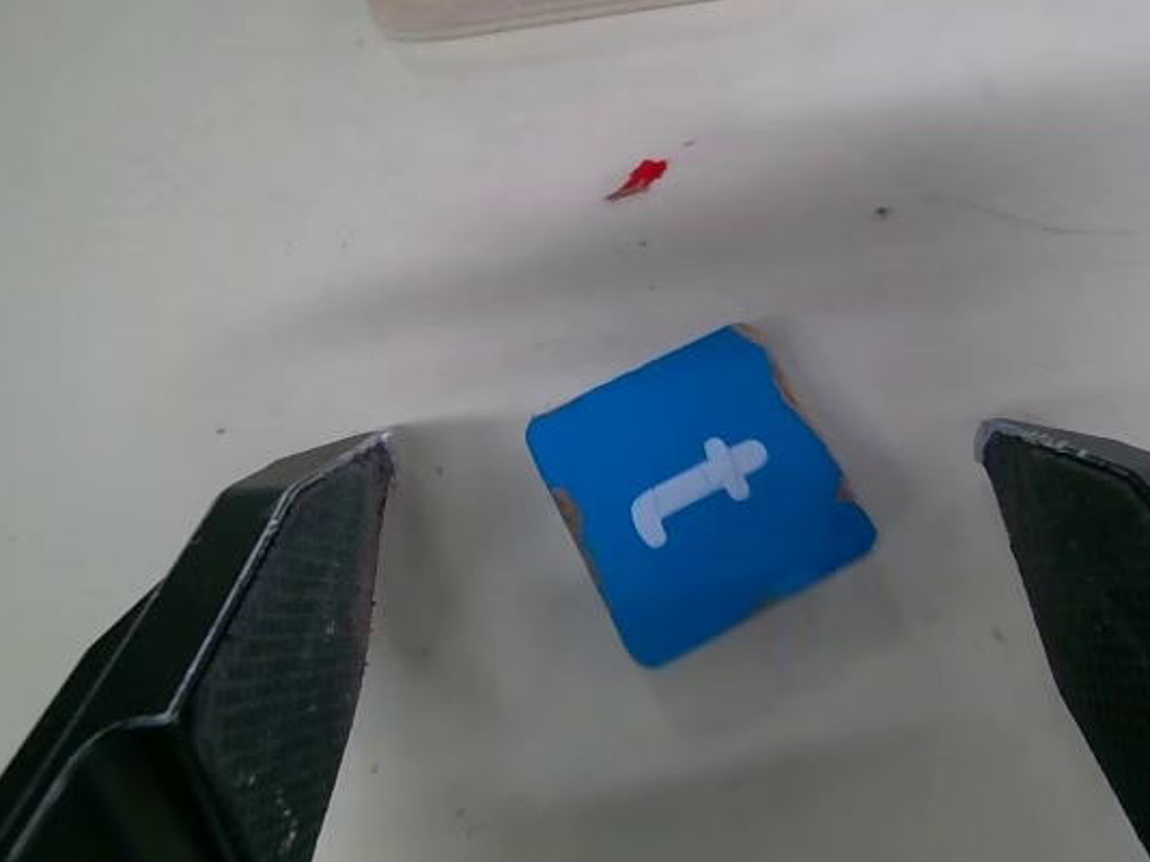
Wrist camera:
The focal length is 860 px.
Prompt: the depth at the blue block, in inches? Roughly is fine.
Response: about 4 inches

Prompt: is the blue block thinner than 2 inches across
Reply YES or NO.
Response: YES

